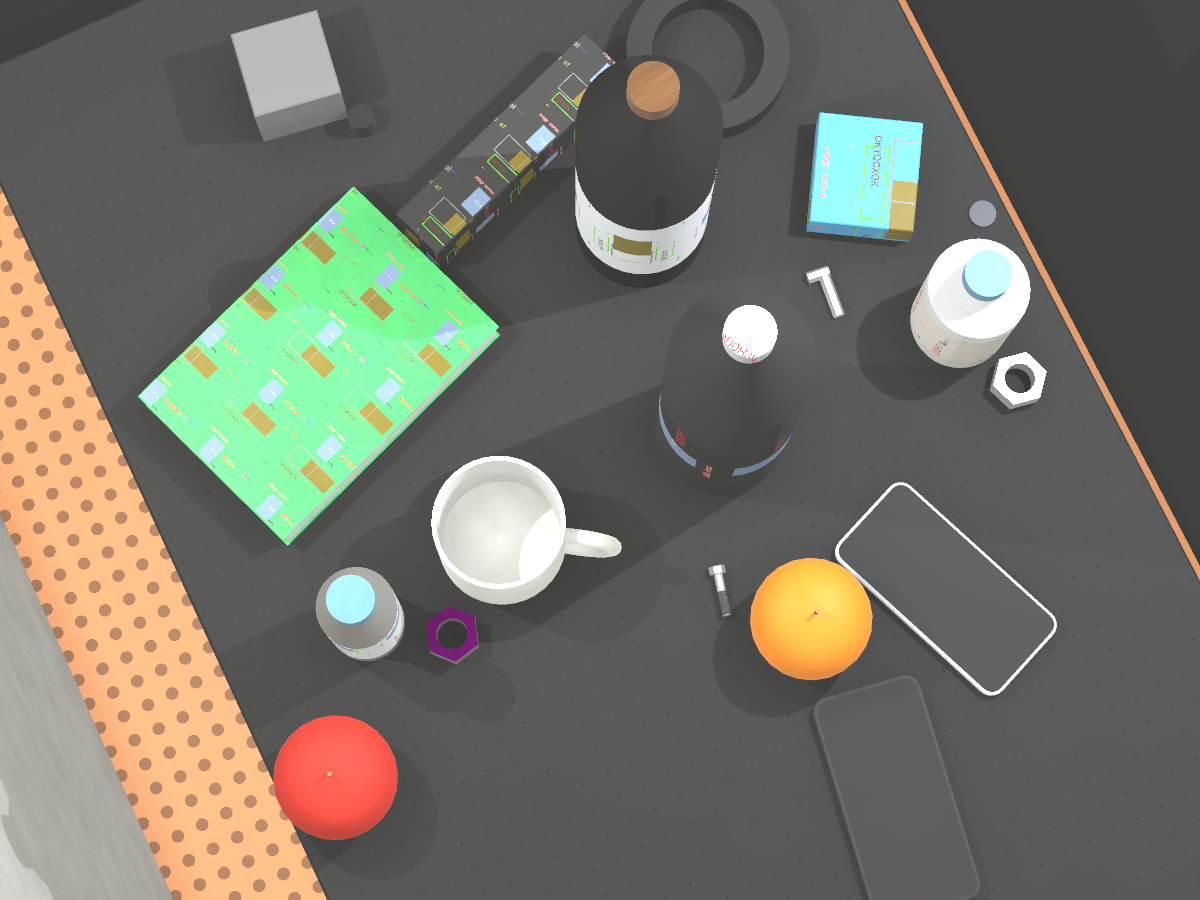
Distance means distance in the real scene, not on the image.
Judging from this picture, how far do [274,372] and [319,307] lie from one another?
0.053m

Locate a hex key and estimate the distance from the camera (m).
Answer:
(827, 289), 1.840 m

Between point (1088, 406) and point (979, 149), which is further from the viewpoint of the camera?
point (979, 149)

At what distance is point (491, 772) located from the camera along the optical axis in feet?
5.874

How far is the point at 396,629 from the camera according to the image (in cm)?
174.9

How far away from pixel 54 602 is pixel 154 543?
110 mm

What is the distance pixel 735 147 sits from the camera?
73.37 inches

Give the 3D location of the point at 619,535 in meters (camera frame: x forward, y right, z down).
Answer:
(1.818, 0.013, 0.057)

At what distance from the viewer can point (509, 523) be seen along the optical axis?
181.4 centimetres

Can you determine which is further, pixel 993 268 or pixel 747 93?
pixel 747 93

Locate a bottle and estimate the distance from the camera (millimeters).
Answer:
(645, 169), 1598 millimeters

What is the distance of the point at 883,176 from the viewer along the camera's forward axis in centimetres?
183.1

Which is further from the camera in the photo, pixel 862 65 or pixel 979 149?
pixel 979 149

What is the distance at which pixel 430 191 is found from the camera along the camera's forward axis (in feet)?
5.931

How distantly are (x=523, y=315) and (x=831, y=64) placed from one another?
0.899 feet

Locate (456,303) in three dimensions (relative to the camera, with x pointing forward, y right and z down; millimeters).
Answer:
(1816, -95, -97)

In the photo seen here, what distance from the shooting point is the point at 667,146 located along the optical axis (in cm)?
158.5

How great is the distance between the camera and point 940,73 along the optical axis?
2.720 metres

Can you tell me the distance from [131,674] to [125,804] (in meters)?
0.129
